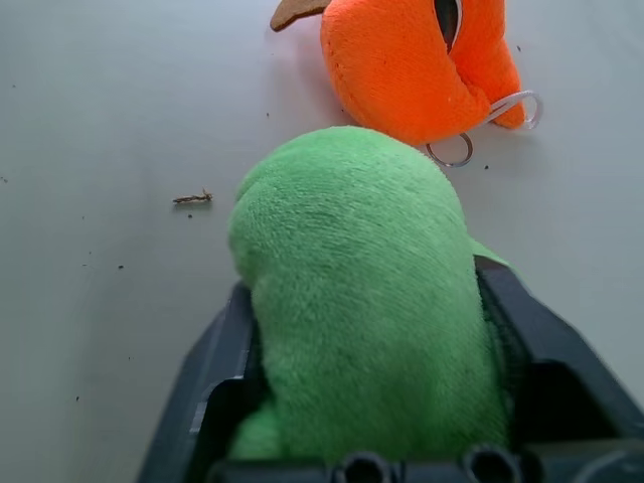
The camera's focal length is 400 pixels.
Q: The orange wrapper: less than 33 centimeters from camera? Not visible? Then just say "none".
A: none
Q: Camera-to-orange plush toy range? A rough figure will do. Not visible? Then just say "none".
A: about 14 centimeters
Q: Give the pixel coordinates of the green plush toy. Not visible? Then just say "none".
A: (366, 303)
